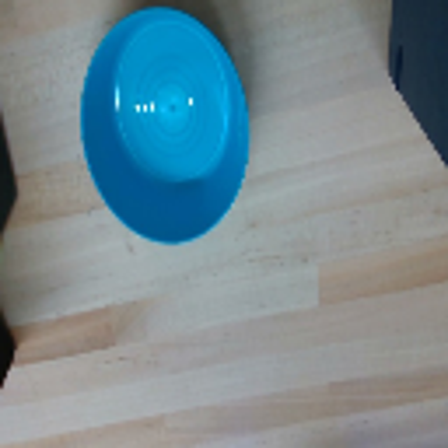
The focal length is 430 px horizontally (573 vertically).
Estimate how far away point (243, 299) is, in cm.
39.7
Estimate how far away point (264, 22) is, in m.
0.314
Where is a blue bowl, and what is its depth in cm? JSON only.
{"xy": [166, 117], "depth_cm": 33.7}
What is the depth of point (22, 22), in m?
0.313
